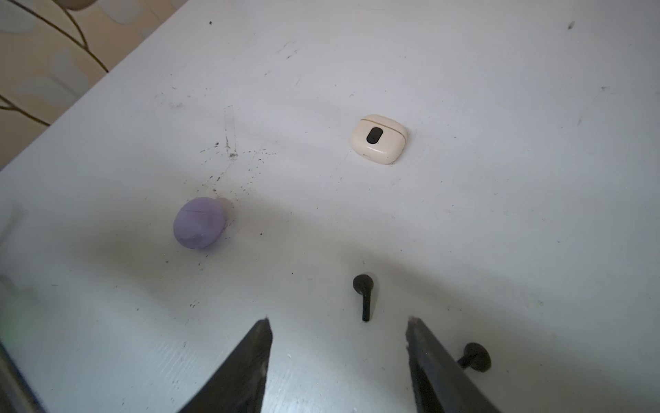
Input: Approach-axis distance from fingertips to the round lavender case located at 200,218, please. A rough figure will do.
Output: 5 inches.
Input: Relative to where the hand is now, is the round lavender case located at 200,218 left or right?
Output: Left.
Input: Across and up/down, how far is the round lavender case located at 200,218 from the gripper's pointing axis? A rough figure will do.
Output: Left by 5 inches, then down by 1 inch.
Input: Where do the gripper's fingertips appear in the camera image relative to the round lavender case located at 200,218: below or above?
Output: The gripper's fingertips appear below the round lavender case located at 200,218 in the camera image.
